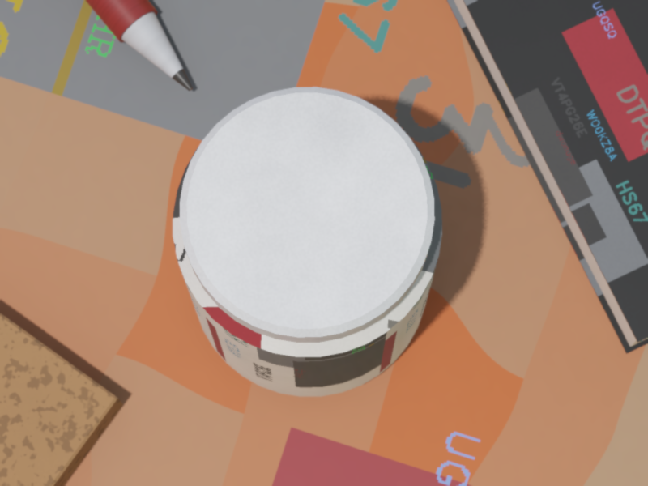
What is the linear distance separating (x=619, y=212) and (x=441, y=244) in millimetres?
61

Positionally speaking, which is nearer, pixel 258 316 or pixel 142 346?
pixel 258 316

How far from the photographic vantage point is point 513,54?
2.483 feet

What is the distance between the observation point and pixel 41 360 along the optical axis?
747mm

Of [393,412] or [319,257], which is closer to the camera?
[319,257]

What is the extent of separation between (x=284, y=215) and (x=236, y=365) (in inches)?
4.16

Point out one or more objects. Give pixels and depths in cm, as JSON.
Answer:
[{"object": "jar", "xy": [308, 240], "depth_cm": 64.9}]

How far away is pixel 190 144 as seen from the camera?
0.781 m

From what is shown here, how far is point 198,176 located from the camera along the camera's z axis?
2.140 feet

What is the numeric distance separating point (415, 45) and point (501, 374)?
11.2 cm

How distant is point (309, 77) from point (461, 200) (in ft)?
0.211

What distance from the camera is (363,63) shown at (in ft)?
2.578

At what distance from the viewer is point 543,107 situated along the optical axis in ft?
2.473

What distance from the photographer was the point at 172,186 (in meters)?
0.779

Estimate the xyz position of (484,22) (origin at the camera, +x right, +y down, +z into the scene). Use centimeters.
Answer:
(5.1, -7.0, 75.9)

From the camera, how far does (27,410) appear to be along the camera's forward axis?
2.442 ft

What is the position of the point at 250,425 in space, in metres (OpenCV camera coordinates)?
(-0.023, 0.058, 0.765)
